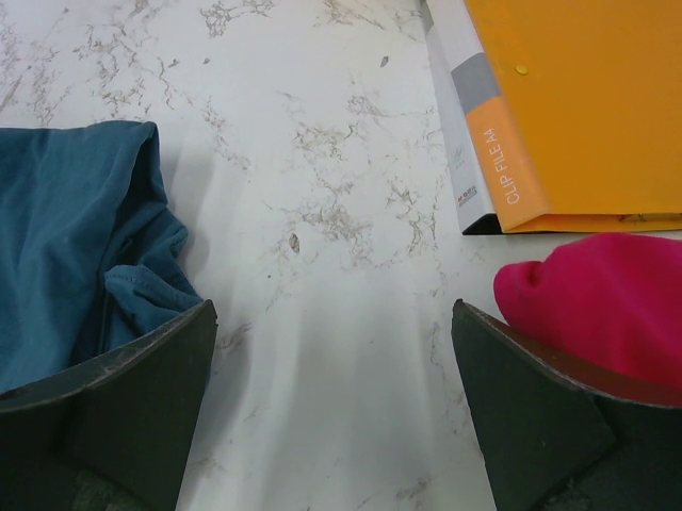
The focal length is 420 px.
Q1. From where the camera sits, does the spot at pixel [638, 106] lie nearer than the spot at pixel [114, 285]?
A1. no

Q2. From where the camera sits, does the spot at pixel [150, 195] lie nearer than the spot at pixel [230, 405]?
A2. no

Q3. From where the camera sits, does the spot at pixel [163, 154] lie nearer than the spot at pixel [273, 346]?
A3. no

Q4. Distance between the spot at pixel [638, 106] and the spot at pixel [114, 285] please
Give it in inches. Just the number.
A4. 12.1

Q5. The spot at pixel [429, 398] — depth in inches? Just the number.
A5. 7.6

